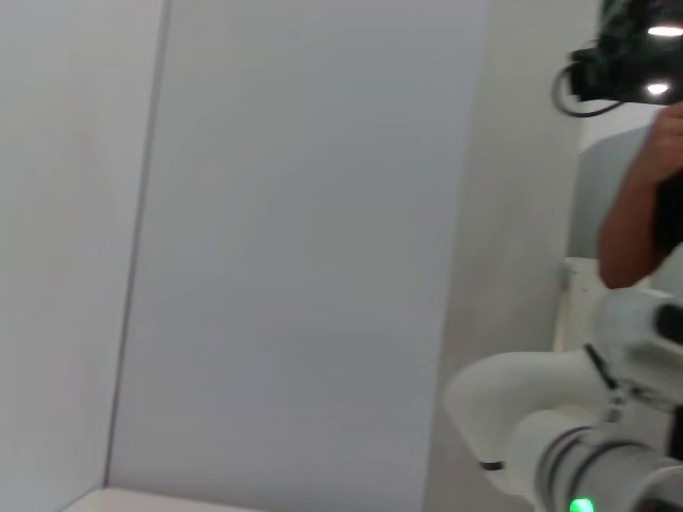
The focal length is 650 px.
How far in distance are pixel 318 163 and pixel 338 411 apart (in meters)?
0.288

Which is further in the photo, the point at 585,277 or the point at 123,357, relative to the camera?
the point at 585,277

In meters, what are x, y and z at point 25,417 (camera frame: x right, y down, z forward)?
(-0.275, 0.142, 0.584)

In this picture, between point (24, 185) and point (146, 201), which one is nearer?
point (24, 185)

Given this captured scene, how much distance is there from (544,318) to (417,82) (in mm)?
954

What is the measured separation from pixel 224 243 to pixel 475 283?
2.959 ft

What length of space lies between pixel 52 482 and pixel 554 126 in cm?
129.9

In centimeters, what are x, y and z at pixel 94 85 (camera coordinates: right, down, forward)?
(-23.1, -16.7, 63.1)

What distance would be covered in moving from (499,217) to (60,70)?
1.141m

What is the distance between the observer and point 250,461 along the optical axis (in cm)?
74.9

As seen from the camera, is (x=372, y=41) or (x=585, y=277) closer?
(x=372, y=41)

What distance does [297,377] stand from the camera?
75.0 centimetres

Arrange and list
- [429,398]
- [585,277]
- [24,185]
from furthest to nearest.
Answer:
[585,277] → [429,398] → [24,185]

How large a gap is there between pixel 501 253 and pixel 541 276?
112 millimetres

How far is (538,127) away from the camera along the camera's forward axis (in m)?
1.524

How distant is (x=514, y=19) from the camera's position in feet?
4.918

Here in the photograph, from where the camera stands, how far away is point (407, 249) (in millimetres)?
753

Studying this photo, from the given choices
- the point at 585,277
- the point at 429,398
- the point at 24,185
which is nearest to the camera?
the point at 24,185

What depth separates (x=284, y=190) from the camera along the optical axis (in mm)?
756

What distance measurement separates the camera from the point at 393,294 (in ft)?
2.464

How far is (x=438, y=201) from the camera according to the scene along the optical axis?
29.73 inches

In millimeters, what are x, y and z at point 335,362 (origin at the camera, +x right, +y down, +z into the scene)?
(1, 119, 749)

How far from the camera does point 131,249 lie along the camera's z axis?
0.752 metres
